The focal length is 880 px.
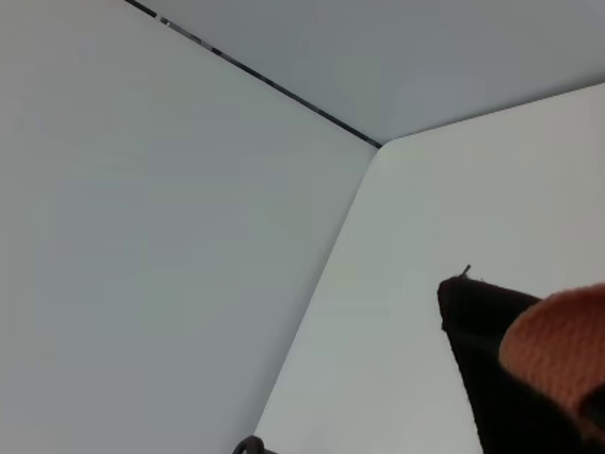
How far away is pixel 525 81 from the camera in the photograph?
2.020ft

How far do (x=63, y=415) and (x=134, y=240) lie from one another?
159 mm

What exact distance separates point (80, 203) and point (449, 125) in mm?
316

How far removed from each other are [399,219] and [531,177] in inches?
6.15

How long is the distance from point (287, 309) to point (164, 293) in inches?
4.72

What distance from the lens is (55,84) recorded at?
728 mm

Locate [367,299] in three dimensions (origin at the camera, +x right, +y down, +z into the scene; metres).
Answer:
(0.052, 0.058, 0.712)

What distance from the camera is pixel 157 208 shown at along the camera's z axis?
30.18 inches

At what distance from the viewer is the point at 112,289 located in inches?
29.54

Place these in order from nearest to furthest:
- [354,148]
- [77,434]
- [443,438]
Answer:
[443,438] → [77,434] → [354,148]

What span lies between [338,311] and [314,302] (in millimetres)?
57

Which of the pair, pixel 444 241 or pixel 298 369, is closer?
pixel 444 241

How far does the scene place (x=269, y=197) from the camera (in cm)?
81.0

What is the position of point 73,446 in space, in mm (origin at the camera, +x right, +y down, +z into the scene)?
(-193, 185, 736)

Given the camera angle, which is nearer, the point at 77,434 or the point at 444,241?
the point at 444,241

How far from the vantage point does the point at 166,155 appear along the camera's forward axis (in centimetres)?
76.9

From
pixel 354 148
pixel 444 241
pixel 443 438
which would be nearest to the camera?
pixel 443 438

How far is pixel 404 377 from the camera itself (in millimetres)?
611

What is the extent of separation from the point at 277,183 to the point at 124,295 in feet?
0.575

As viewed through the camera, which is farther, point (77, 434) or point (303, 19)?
point (77, 434)

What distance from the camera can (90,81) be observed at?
0.740m

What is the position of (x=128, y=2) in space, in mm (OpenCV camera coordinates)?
(-151, -195, 753)

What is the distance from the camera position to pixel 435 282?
2.080 ft
